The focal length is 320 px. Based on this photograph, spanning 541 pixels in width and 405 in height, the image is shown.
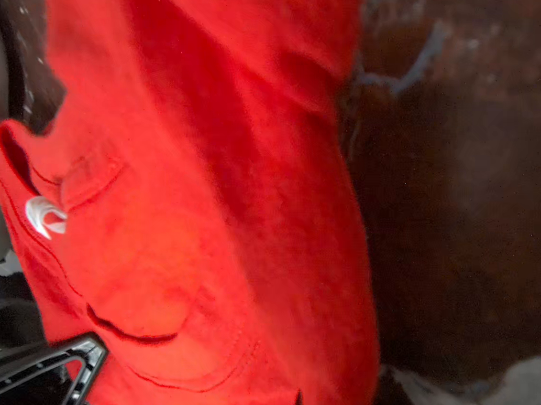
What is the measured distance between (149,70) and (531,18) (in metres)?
0.07

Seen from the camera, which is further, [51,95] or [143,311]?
[51,95]

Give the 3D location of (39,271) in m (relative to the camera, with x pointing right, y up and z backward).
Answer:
(-0.128, -0.038, -0.206)

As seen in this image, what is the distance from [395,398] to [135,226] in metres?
0.10

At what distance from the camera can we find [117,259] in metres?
0.14

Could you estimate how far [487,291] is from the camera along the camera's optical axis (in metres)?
0.06

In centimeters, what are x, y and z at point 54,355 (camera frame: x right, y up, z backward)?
(-12.3, -8.4, -20.7)

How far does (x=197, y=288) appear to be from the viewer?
4.21 inches

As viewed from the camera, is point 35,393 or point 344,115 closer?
point 344,115

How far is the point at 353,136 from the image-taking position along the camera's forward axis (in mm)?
66

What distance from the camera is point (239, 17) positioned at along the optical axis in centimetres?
6.3

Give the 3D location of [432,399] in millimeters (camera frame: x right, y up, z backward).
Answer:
(40, -45, -72)

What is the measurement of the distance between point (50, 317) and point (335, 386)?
20.8cm

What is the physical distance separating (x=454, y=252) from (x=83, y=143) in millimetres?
127

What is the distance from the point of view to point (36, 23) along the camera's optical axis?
15.5 cm

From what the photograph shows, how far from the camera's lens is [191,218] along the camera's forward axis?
0.09 m

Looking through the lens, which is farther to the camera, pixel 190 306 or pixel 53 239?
pixel 53 239

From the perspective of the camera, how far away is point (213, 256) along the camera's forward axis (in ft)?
0.31

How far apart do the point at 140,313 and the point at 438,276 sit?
11.7 centimetres

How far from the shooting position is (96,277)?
15.2cm

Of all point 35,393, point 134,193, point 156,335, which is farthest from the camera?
point 35,393

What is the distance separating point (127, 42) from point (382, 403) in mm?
103

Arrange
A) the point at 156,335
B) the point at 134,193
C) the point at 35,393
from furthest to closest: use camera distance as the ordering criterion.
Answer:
the point at 35,393, the point at 156,335, the point at 134,193
